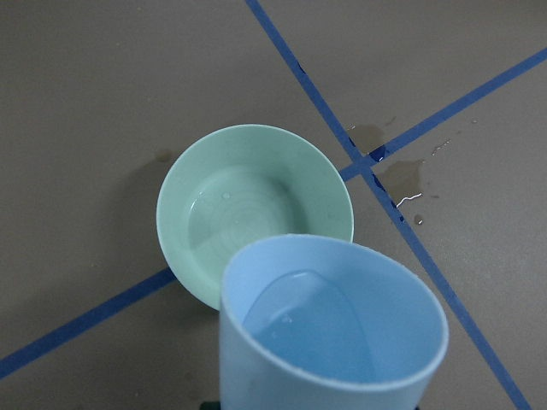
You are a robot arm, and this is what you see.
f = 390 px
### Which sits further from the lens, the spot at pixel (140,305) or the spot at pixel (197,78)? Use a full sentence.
Between the spot at pixel (197,78) and the spot at pixel (140,305), the more distant from the lens is the spot at pixel (197,78).

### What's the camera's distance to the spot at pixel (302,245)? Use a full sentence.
Along the camera's viewing axis, the spot at pixel (302,245) is 149 mm out.

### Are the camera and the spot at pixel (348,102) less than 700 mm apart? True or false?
true

